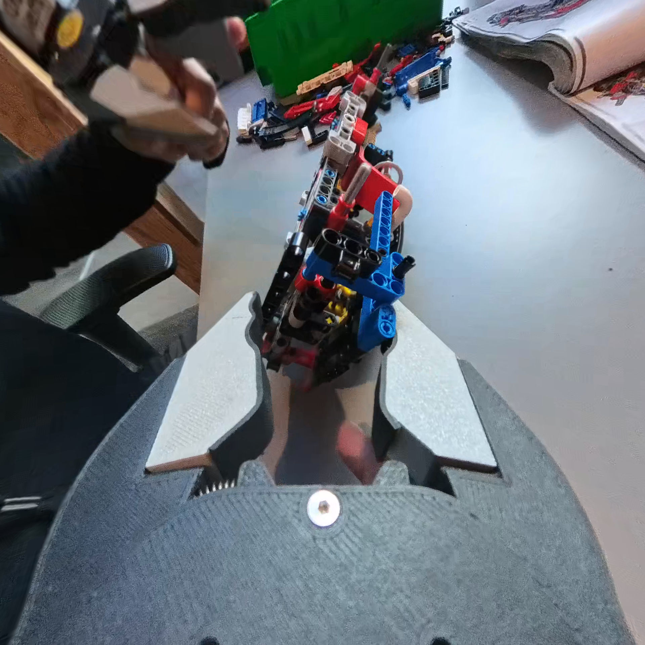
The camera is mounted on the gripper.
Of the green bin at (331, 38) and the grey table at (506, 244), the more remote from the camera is the green bin.
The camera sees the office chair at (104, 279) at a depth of 37.4 cm.
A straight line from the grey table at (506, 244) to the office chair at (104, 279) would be 46.7 cm long.
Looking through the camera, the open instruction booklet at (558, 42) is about 22.0 cm away.
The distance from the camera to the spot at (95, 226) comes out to 32.7 cm.
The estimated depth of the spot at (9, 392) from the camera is 20.3 cm.
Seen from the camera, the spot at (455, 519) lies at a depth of 4.9 cm.
